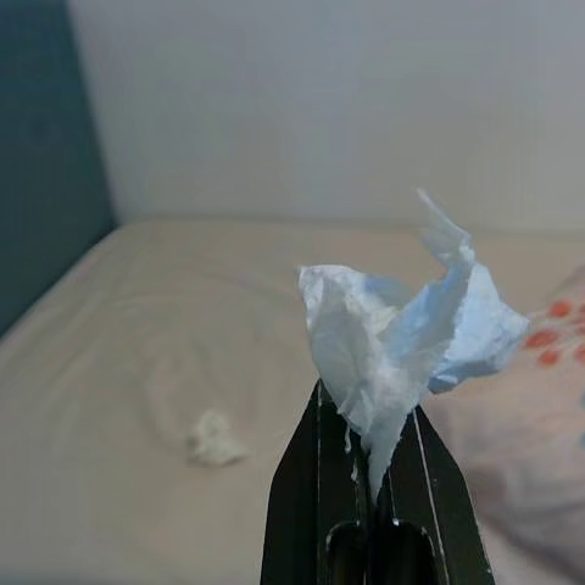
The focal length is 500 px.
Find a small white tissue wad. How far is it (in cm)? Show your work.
Position in the image: (389, 344)
Endpoints: (327, 390), (491, 279)
Size in pixels = sqrt((491 - 327)**2 + (390 - 279)**2) = 198 px
Physical size ~ 3.5 cm
Distance = focal length * physical size / size in pixels = 500 * 3.5 / 198 = 8.8 cm
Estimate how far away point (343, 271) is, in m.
0.103
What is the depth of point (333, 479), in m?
0.071
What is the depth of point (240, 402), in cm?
65.7
